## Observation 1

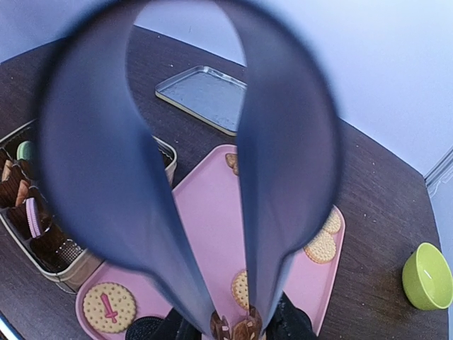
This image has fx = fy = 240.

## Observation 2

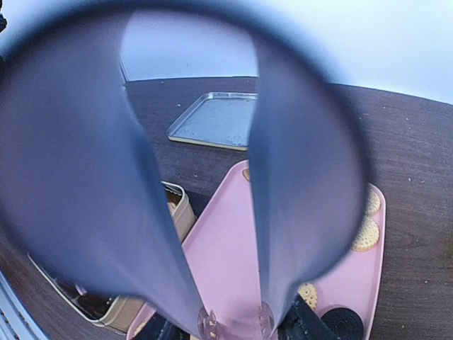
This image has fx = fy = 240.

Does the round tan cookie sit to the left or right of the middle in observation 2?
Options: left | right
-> right
